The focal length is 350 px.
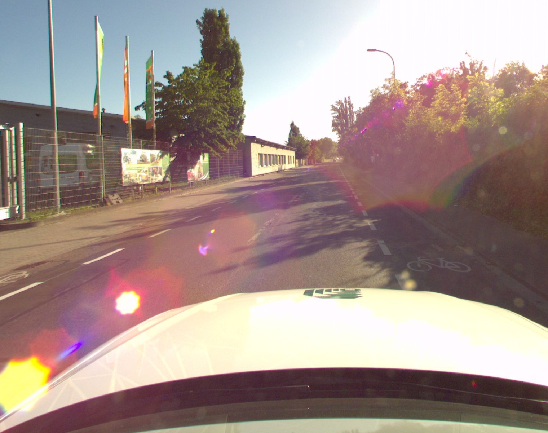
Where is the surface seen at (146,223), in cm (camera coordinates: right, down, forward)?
(-347, 10, 1062)

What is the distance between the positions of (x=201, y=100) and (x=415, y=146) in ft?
40.6

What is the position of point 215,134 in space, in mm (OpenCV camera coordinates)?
(-3404, -4917, 21207)

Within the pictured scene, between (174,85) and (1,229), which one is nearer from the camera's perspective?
(1,229)

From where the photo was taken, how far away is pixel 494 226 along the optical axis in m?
6.68

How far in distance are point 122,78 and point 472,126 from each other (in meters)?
15.0

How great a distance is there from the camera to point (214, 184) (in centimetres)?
2343

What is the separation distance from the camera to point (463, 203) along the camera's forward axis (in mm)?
9834

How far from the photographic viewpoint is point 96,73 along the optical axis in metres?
14.7

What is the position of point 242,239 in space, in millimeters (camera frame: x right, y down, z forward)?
(-550, 396, 7080)

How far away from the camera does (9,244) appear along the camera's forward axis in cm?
842

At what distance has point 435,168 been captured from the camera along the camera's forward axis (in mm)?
13409

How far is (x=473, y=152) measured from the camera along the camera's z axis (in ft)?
29.9

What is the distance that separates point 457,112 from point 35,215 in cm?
1466

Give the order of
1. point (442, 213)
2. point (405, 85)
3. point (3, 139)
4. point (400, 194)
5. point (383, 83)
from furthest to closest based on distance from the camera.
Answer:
point (383, 83), point (405, 85), point (400, 194), point (3, 139), point (442, 213)

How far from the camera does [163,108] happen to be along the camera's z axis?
69.6 feet

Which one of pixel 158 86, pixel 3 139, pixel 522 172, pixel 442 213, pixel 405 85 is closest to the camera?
pixel 522 172

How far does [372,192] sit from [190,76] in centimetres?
1191

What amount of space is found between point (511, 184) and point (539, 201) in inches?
41.5

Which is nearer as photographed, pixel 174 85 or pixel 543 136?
pixel 543 136

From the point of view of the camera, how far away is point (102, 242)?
8390 mm

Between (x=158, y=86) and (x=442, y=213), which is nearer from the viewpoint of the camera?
(x=442, y=213)

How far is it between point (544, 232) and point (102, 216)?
37.9 feet
